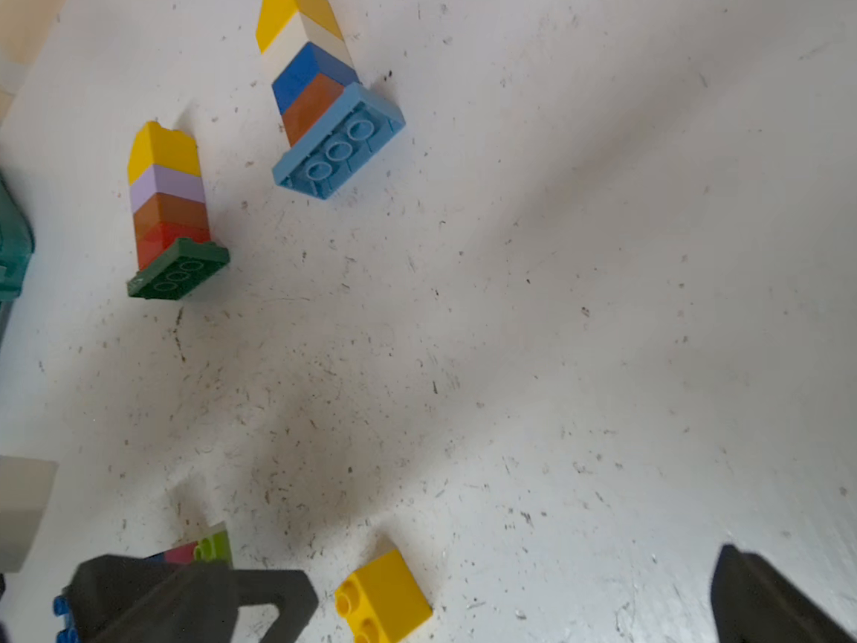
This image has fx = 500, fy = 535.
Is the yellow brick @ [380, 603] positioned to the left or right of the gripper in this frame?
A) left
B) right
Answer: A) left
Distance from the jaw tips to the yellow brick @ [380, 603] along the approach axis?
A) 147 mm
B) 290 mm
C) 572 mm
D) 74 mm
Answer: D) 74 mm
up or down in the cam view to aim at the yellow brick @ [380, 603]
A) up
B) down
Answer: B) down
